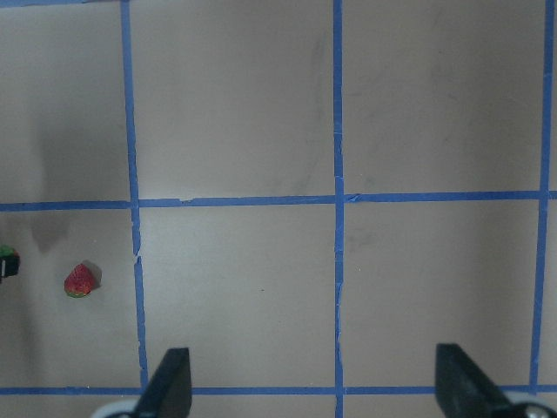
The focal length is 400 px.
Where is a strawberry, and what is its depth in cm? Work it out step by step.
Pixel: (80, 282)
Edges: (70, 273), (89, 292)
Apparent size = √((89 − 70)² + (292 − 273)²) = 27 px
True size ≈ 3.1 cm
Depth = focal length × true size ÷ apparent size = 400 × 3.1 ÷ 27 = 45.9 cm
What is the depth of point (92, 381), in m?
0.504
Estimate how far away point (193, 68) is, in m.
0.465
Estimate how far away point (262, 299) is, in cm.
48.9
